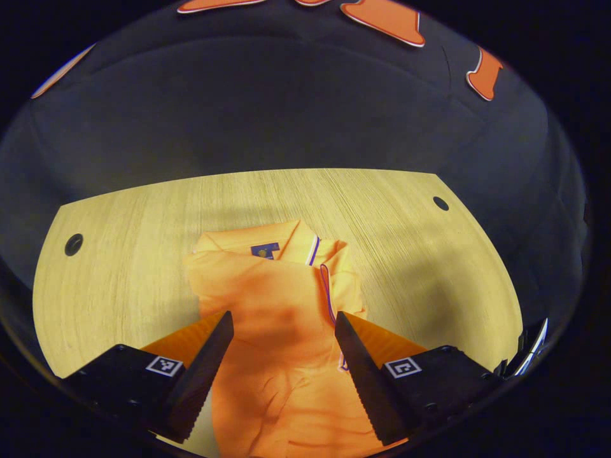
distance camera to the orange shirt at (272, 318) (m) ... 0.22
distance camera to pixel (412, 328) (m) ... 0.23
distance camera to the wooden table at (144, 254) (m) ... 0.24
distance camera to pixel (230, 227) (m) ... 0.31
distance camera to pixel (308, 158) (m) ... 0.40
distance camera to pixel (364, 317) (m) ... 0.24
